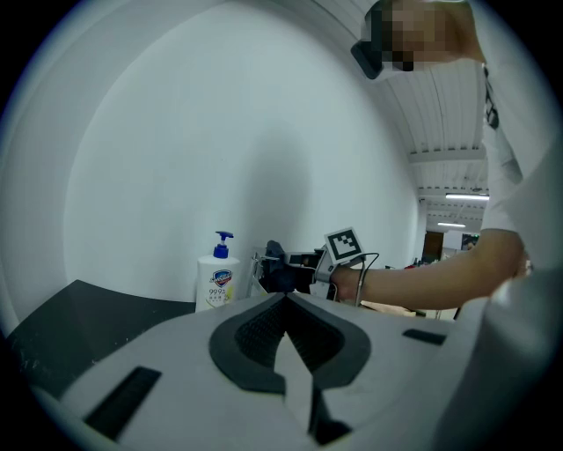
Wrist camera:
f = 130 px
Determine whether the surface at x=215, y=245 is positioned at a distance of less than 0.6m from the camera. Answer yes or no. yes
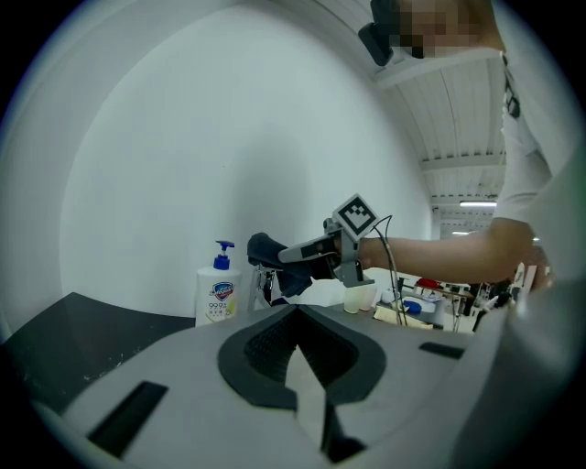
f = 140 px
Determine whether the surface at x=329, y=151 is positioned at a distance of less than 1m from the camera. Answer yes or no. yes
